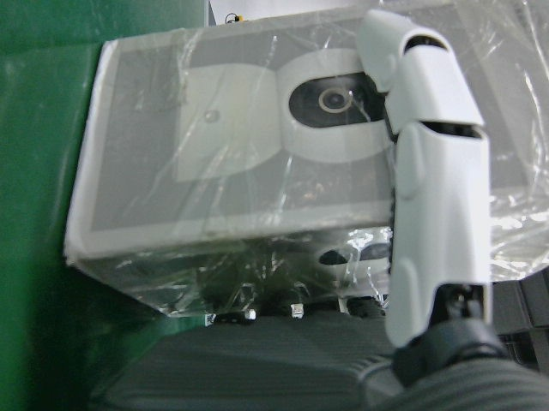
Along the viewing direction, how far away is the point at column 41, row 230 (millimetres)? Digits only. 102
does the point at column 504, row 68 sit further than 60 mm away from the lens Yes.
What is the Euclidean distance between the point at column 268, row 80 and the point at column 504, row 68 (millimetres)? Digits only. 65
